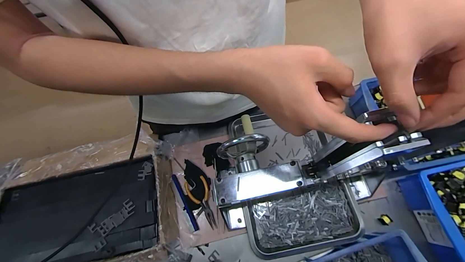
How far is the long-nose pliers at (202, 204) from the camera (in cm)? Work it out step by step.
Edges: (200, 175), (213, 229)
True span parallel to the image plane ≈ 13.3 cm
Apparent span = √((213 − 200)² + (229 − 175)²) = 56 px
Focal length ≈ 200 px
Depth = focal length × true span / apparent span = 200 × 13.3 / 56 = 47.5 cm
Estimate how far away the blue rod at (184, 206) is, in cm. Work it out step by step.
Edges: (172, 174), (196, 231)
True span parallel to the image plane ≈ 14.9 cm
Apparent span = √((196 − 172)² + (231 − 174)²) = 62 px
Depth = focal length × true span / apparent span = 200 × 14.9 / 62 = 48.1 cm
